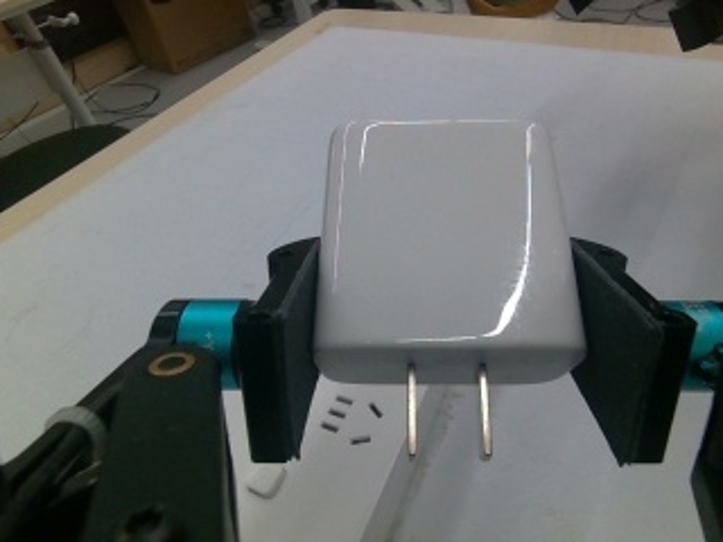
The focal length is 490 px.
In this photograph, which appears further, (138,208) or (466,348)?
(138,208)

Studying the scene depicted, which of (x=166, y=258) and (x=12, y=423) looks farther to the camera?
(x=166, y=258)

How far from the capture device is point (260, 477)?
0.605ft

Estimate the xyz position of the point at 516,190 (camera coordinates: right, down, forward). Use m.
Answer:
(0.027, -0.014, 0.084)

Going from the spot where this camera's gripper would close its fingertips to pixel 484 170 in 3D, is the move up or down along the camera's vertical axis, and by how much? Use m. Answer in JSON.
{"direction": "up", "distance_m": 0.025}

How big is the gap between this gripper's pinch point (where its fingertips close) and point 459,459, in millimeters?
123

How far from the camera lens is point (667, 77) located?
40.7 centimetres

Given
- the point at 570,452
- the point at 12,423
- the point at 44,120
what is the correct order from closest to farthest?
the point at 570,452 < the point at 12,423 < the point at 44,120

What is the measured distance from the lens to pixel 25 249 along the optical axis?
0.37 metres

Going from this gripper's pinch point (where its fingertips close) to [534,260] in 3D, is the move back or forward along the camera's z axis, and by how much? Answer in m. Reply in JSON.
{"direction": "back", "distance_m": 0.035}

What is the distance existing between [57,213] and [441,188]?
406 millimetres

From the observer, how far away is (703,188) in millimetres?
301

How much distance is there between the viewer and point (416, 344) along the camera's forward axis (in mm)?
72

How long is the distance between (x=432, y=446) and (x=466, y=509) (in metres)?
0.03

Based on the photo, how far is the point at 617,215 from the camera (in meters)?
0.30

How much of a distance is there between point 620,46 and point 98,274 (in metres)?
0.50

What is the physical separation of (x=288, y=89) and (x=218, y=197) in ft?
0.60

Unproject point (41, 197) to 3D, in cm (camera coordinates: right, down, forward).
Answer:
(-27.6, -6.4, 44.5)

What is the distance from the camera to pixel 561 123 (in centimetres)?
38.1

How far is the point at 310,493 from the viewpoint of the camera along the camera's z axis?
0.18 m

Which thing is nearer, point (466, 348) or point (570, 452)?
point (466, 348)

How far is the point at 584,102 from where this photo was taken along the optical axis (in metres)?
0.40

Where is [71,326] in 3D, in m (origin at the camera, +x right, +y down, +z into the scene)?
(-0.174, 0.033, 0.308)

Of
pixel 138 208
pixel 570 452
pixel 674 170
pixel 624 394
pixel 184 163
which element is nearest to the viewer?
pixel 624 394

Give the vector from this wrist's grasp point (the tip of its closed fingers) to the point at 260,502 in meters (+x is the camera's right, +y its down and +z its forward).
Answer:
(-0.054, 0.077, 0.068)

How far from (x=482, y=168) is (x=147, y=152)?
0.43m

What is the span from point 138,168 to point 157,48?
7.284ft
